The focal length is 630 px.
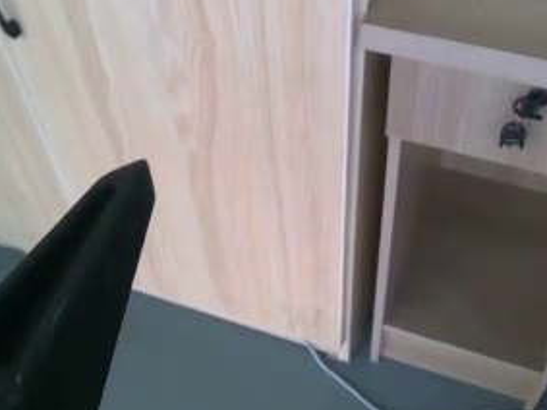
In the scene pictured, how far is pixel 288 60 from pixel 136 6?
0.155 meters

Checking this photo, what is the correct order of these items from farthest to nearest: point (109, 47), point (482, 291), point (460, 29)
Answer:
point (482, 291) → point (109, 47) → point (460, 29)

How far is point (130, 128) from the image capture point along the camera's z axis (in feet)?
2.465

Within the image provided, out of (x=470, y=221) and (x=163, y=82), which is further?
(x=470, y=221)

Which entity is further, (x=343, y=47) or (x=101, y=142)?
(x=101, y=142)

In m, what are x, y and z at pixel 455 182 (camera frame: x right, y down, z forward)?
(0.315, -0.037, 1.080)

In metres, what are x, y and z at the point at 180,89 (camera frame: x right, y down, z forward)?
(-0.096, -0.120, 0.678)

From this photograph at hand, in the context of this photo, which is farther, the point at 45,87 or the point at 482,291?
the point at 482,291

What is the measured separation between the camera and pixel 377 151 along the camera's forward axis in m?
0.709

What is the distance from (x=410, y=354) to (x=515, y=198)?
325mm

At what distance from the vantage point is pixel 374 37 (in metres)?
0.546

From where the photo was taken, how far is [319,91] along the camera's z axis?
2.011ft

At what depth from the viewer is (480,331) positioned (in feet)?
2.997

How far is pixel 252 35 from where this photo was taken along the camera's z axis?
1.946 ft

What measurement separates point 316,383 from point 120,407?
29.7 cm

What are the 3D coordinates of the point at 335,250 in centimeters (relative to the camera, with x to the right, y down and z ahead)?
(7.7, 5.7, 77.8)

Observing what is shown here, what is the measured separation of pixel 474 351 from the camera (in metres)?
0.896

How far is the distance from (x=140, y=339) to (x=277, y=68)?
1.983 ft

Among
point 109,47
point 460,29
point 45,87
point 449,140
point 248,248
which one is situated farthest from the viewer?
point 248,248

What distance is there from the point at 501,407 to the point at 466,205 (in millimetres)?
325

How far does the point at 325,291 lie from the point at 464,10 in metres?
0.425

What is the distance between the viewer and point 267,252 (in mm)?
830

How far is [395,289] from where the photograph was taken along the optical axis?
951 millimetres
